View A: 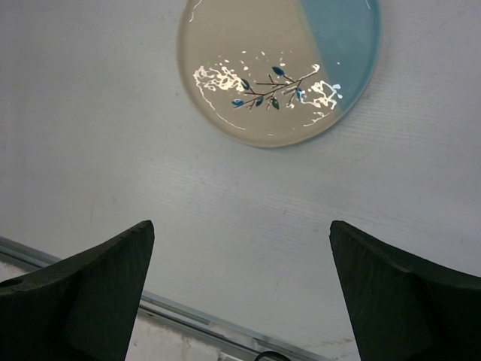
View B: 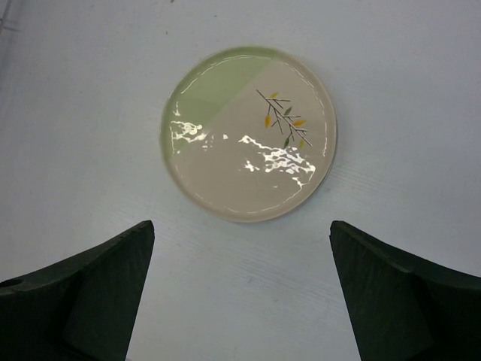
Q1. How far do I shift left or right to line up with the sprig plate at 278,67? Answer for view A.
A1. 40 mm to the right

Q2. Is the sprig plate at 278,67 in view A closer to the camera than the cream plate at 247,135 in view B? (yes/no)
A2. yes

